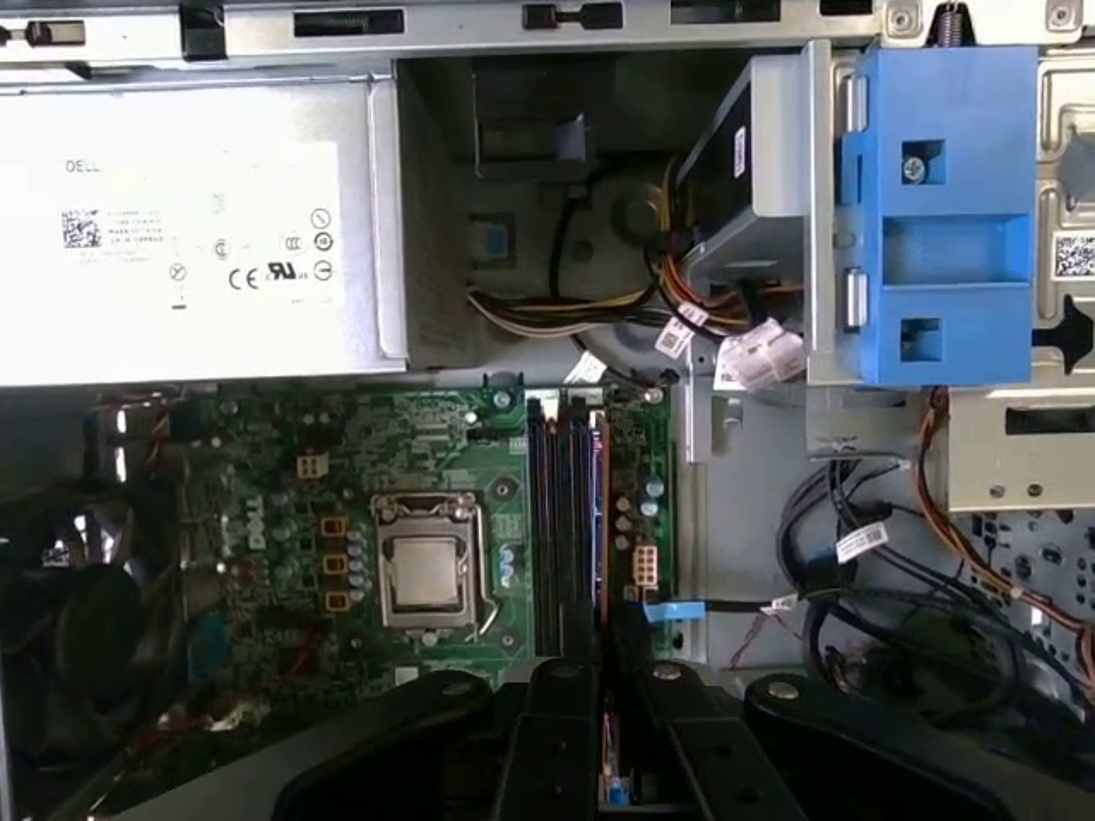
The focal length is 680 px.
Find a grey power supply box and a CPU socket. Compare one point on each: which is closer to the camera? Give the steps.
Grey power supply box: at (202, 226), depth: about 17.8 cm
CPU socket: at (428, 531), depth: about 32.6 cm
Compare the depths: 17.8 < 32.6
Answer: grey power supply box
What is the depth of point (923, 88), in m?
0.162
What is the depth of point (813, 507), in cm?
34.0
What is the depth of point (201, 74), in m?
0.173
